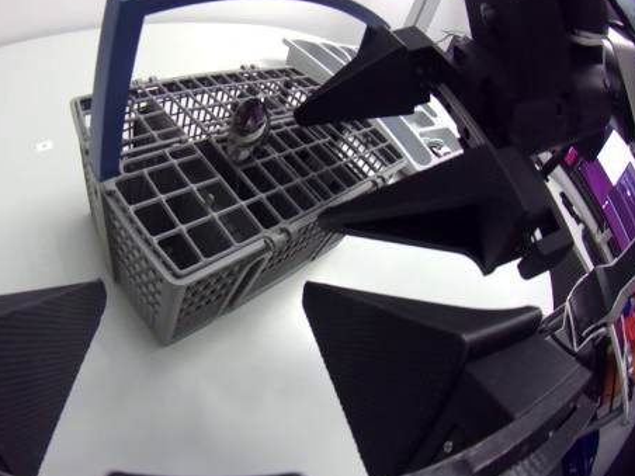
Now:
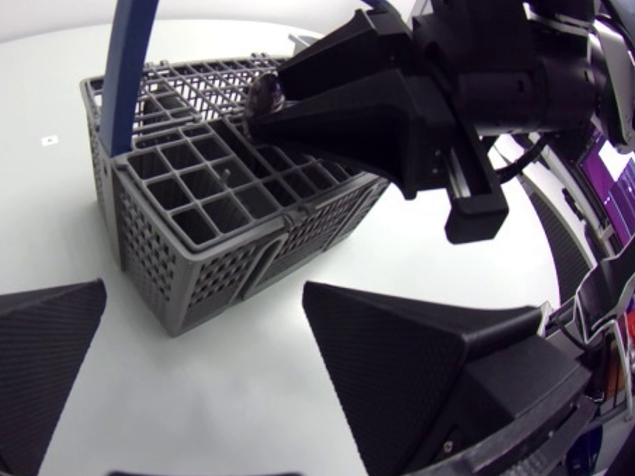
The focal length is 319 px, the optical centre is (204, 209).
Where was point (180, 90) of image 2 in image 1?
[169, 107]
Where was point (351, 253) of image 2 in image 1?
[342, 259]
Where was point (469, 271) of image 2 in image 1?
[461, 275]
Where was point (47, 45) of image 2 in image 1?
[41, 51]
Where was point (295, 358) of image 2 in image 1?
[286, 364]
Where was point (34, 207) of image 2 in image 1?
[29, 216]
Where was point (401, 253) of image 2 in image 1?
[391, 258]
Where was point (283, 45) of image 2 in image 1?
[276, 51]
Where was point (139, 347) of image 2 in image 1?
[134, 354]
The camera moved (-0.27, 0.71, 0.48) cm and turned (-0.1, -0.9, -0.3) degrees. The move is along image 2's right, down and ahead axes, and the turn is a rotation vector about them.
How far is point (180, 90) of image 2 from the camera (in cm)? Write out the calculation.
In image 1: (169, 107)
Lens distortion: too large to triangulate
Depth ≈ 20.2 cm
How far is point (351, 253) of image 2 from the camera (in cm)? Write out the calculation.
In image 1: (342, 259)
Lens distortion: too large to triangulate
Depth ≈ 28.6 cm
